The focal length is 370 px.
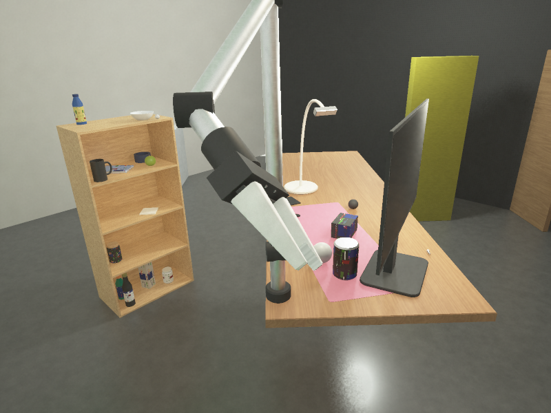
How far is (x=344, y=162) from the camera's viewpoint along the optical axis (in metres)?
2.253

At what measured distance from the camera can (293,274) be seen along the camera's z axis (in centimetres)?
114.5

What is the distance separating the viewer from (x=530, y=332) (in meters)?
2.110

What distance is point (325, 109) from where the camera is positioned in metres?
1.458

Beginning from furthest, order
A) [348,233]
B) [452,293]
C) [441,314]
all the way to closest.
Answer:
[348,233] → [452,293] → [441,314]

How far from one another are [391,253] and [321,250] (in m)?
0.208

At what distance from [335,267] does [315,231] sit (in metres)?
0.313

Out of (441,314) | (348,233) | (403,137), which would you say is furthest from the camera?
(348,233)

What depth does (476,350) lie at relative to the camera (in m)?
1.997

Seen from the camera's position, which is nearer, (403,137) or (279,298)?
(403,137)

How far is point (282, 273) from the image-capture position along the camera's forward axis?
3.281 ft

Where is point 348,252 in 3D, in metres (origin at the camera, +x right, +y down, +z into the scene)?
(0.210, 0.131, 1.068)

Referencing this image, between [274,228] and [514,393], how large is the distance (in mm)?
1916

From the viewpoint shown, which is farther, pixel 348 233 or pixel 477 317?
pixel 348 233

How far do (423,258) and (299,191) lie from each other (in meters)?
0.719

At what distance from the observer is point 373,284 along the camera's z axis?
3.511ft

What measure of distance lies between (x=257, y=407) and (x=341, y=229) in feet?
3.208

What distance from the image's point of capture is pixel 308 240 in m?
0.529

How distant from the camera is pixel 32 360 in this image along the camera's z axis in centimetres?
201.3

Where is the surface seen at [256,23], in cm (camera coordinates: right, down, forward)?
(-3.7, -35.3, 72.0)

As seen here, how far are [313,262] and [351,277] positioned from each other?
625 millimetres

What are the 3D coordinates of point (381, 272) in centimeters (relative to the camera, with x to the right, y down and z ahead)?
(32.1, 20.1, 112.4)
